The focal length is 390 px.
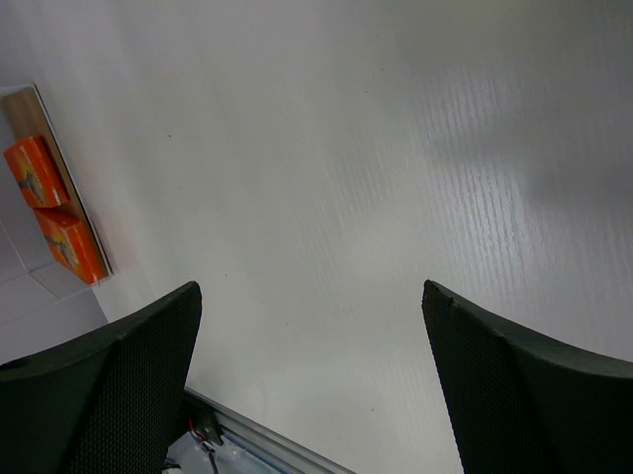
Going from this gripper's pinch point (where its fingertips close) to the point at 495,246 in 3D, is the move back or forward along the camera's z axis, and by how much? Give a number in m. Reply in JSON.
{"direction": "forward", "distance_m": 0.034}

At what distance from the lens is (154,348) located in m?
0.105

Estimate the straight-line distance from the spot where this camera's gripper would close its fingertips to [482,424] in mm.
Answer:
73

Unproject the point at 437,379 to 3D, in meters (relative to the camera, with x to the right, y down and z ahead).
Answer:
(0.077, 0.089, 0.242)

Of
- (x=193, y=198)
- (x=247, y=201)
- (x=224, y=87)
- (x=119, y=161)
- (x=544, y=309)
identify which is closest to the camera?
(x=544, y=309)

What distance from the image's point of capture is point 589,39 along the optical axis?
0.132 meters

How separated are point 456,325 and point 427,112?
0.352ft

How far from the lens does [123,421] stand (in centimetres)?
8.9

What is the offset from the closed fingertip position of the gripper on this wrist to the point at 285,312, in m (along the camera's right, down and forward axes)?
(-0.023, 0.043, 0.179)

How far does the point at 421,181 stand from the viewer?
19.5cm

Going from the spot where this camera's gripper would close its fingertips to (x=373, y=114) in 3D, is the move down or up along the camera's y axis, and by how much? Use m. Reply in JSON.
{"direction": "up", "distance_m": 0.084}

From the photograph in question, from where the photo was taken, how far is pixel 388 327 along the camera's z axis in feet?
0.829

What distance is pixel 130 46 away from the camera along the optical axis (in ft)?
1.065

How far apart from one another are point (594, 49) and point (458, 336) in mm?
110

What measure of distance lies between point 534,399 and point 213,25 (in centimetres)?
26.7

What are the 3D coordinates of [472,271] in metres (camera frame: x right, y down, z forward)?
(0.080, 0.017, 0.197)

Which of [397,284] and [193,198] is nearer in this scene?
[397,284]

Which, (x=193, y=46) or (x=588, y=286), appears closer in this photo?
(x=588, y=286)

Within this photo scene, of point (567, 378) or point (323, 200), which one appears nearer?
point (567, 378)

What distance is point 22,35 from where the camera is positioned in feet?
1.562

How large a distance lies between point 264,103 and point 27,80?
483 mm

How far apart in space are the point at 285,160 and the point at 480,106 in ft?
0.421

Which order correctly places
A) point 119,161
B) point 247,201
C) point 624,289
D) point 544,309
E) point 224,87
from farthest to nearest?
point 119,161 → point 247,201 → point 224,87 → point 544,309 → point 624,289

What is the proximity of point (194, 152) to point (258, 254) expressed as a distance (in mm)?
101

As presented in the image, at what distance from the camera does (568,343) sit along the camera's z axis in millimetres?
178

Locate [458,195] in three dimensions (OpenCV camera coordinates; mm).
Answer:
(69, -21, 185)

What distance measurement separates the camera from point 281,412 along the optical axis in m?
0.412
